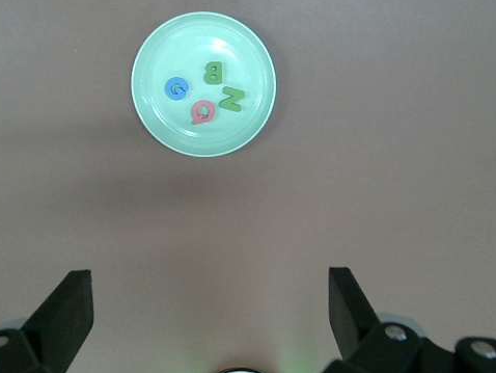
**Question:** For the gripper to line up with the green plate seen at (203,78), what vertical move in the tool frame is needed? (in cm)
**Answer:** 8.4 centimetres up.

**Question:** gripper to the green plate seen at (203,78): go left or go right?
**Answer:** Left.

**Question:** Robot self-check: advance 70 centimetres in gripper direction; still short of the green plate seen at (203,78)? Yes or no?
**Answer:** No.

